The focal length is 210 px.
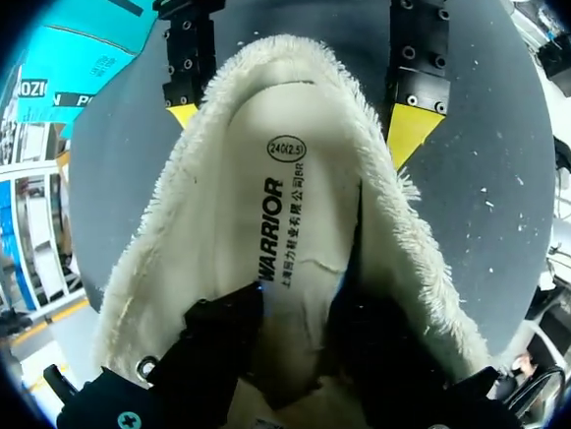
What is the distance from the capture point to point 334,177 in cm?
8.8

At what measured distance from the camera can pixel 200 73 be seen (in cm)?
6.7

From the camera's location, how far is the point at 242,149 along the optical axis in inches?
3.72

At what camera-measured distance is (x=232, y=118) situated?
9.1 centimetres

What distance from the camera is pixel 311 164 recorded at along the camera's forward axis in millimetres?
90

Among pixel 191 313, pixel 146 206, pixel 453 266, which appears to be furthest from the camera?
pixel 146 206

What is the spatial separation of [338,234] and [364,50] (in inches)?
4.19

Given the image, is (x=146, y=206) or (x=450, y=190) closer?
(x=450, y=190)

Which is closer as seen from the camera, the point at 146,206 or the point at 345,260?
the point at 345,260

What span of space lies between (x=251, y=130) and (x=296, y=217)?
0.153 feet

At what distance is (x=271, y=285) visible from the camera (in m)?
0.098

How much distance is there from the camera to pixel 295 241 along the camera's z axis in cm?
9.6

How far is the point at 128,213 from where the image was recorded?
0.467ft

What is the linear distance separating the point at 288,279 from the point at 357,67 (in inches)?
4.72

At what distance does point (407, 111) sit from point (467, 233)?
0.087 metres

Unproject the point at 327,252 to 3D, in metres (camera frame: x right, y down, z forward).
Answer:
(0.019, 0.017, 0.092)

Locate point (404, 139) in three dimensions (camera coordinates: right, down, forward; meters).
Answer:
(0.044, -0.028, 0.064)

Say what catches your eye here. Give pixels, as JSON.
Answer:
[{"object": "shoe", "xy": [162, 276]}]
